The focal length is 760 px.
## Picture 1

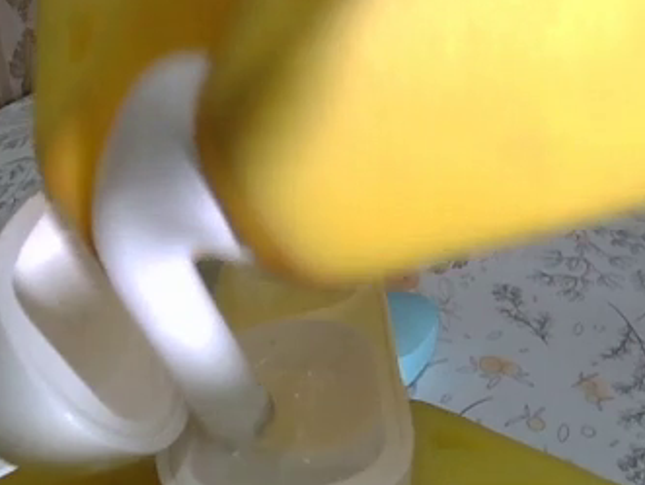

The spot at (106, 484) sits 0.069 m from the camera.
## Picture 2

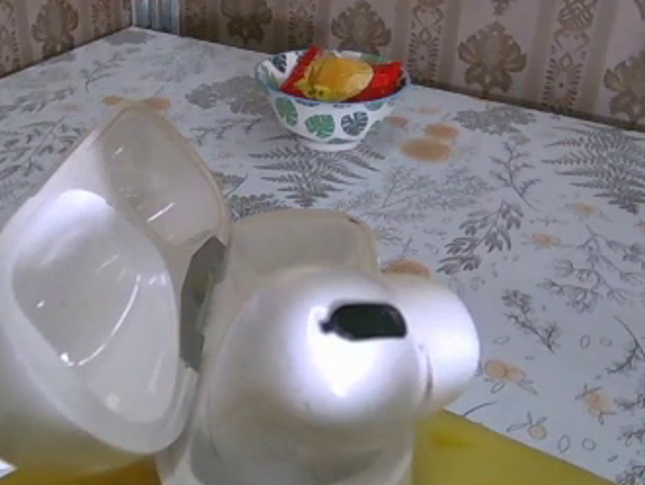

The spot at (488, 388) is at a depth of 0.387 m.
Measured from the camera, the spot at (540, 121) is 0.670 m away.
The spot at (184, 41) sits 0.807 m from the camera.
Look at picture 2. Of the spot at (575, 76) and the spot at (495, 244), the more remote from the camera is the spot at (575, 76).
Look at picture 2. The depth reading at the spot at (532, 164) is 0.597 m.
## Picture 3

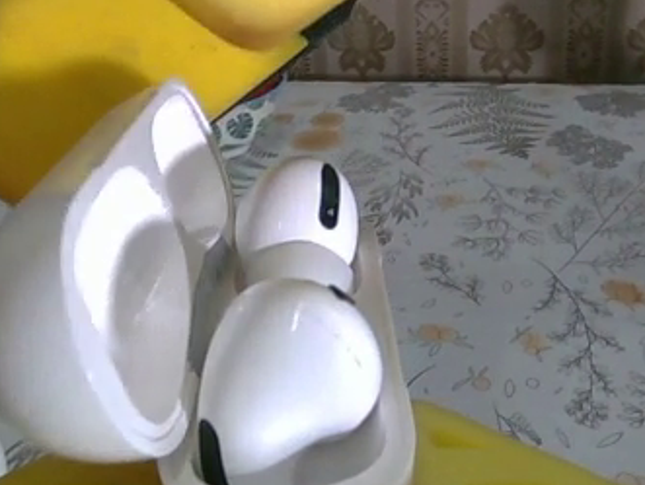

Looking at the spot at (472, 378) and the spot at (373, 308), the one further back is the spot at (472, 378).
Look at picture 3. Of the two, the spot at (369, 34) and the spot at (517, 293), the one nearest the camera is the spot at (517, 293).
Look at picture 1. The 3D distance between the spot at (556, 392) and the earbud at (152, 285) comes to 0.354 m.
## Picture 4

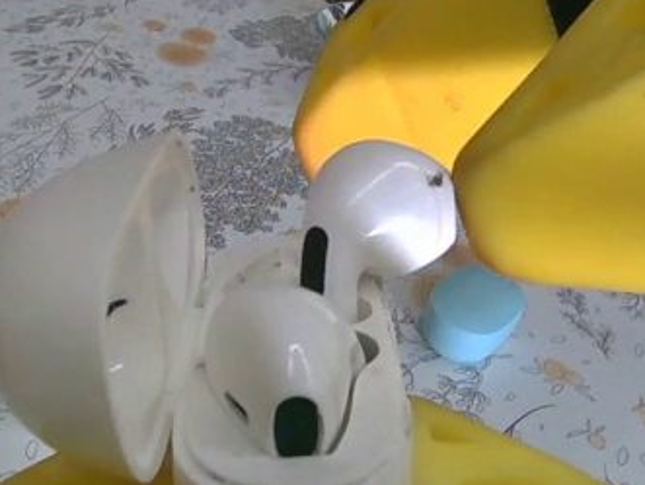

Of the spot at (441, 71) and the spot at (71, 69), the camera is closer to the spot at (441, 71).
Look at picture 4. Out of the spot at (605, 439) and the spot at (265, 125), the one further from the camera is the spot at (265, 125).
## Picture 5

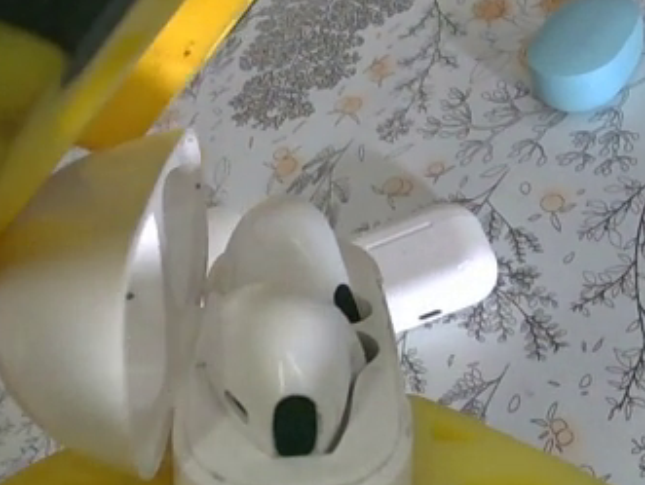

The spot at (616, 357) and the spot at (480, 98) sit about 0.147 m from each other.
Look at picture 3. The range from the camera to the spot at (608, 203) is 0.487 m.
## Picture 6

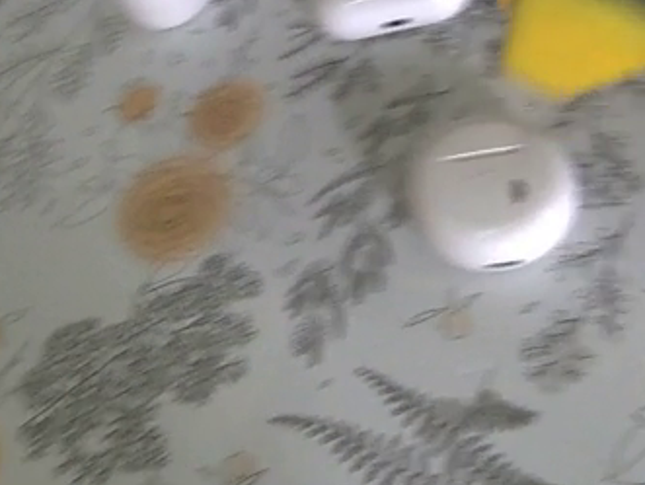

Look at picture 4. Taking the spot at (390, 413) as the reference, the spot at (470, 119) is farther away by 0.072 m.
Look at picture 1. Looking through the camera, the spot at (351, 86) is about 0.042 m away.
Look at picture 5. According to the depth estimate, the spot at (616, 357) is 0.255 m from the camera.
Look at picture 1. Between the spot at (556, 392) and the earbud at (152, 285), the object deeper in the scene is the spot at (556, 392).
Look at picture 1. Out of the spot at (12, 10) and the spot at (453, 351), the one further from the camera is the spot at (12, 10).
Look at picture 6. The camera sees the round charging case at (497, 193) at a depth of 0.218 m.
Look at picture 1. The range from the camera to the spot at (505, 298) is 0.443 m.
